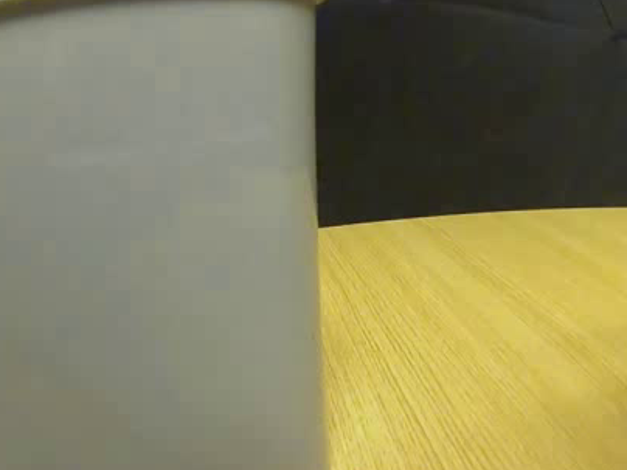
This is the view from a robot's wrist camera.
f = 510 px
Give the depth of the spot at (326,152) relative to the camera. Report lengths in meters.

Around 0.578 m.

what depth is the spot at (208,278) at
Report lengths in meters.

I'd say 0.151 m.

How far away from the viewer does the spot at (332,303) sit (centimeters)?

42.2 cm, roughly.

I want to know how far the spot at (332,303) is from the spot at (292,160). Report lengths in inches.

That's roughly 10.8 in.

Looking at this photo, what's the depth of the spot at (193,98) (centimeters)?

Somewhere near 13.6 cm.

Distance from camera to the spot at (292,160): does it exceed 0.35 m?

no

